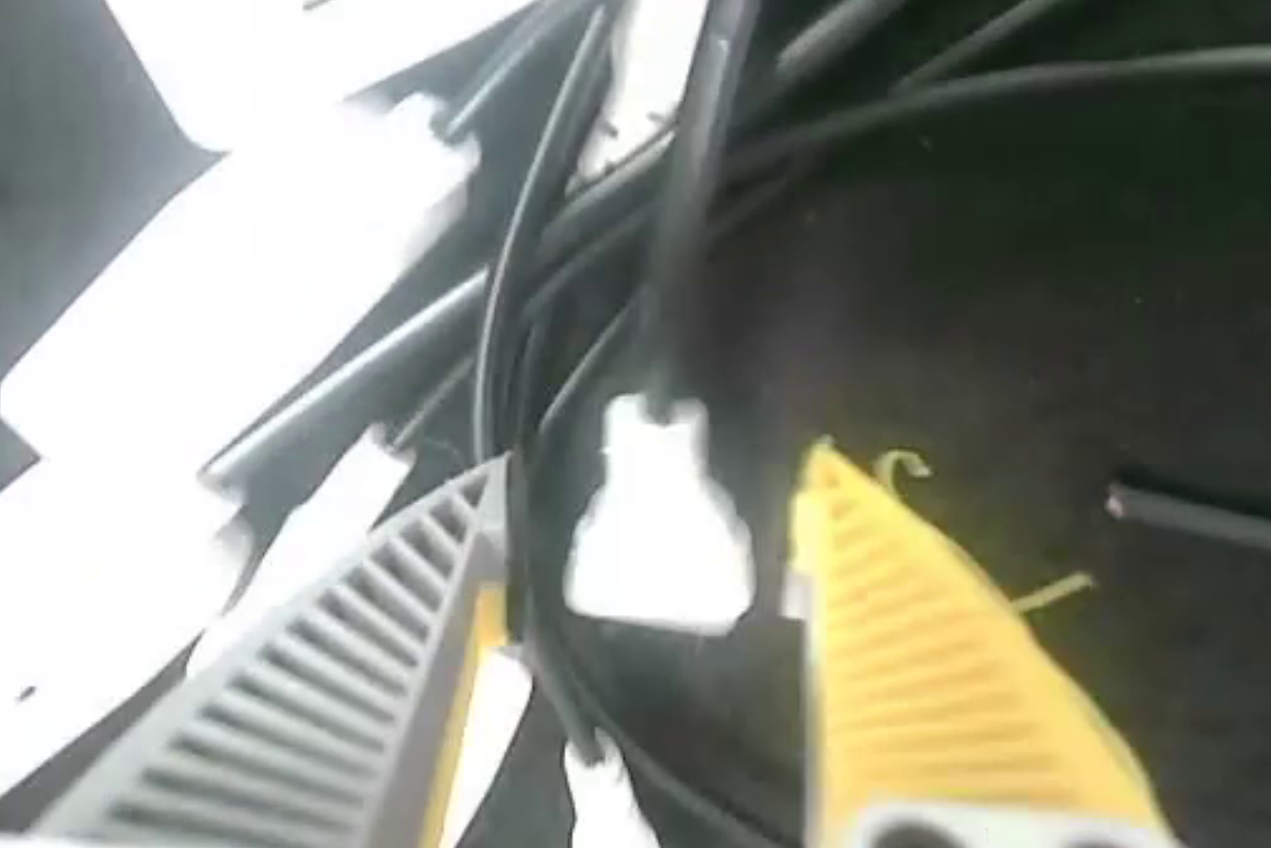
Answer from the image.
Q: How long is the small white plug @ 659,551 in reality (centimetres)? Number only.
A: 3
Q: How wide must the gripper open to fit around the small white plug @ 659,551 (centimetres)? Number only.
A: 2
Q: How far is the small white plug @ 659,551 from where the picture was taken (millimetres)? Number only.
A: 138
